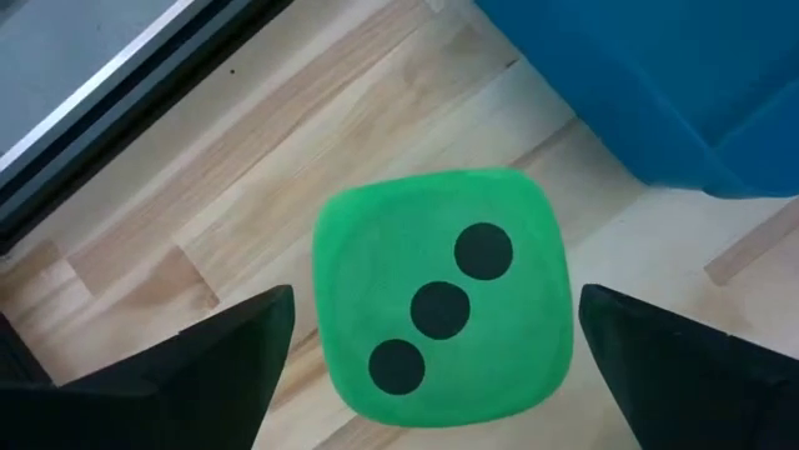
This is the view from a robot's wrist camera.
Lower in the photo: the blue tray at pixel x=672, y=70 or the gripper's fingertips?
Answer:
the gripper's fingertips
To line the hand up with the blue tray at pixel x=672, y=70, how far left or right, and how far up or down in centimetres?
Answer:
right: 11.6 centimetres; up: 6.1 centimetres
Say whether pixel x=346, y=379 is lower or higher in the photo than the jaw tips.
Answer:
lower
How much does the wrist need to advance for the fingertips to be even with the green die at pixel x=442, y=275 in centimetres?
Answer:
1.1 centimetres
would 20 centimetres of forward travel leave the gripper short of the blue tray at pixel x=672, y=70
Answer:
no
